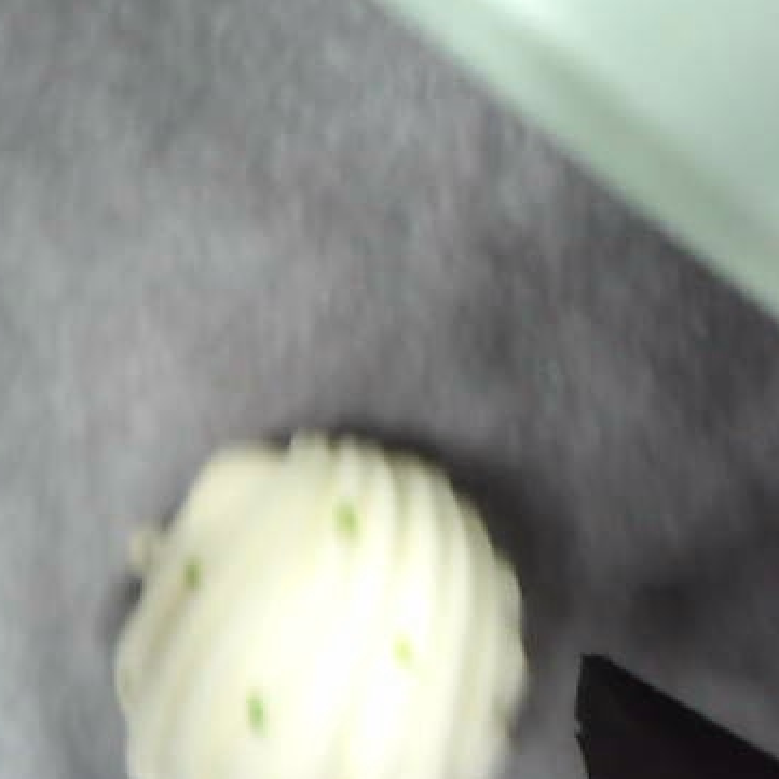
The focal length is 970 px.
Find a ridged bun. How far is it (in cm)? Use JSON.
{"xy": [322, 663], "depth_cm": 11.3}
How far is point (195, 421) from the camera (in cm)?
14.4
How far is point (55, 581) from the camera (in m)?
0.148
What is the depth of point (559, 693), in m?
0.138
